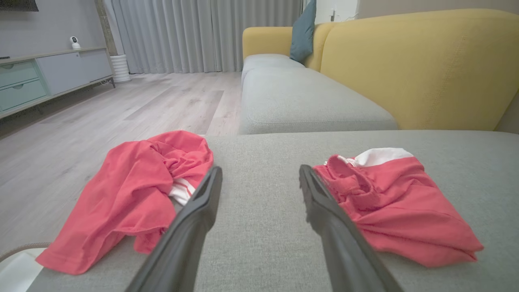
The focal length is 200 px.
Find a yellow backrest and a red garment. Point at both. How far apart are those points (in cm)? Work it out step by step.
Yellow backrest: pixel (429, 62), depth: about 60.3 cm
Red garment: pixel (123, 207), depth: about 24.4 cm
Offset in the image plane: about 79.7 cm
Depth offset = 60.3 - 24.4 = 35.9 cm
Total distance = sqrt(offset in the image plane^2 + depth offset^2) = sqrt(79.7^2 + 35.9^2) = 87.4 cm
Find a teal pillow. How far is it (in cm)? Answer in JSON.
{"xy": [301, 48], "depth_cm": 176.8}
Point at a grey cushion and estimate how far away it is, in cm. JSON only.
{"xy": [296, 100], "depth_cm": 75.6}
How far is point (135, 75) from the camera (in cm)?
332.6
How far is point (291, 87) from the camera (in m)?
0.92
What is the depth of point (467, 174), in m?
0.32
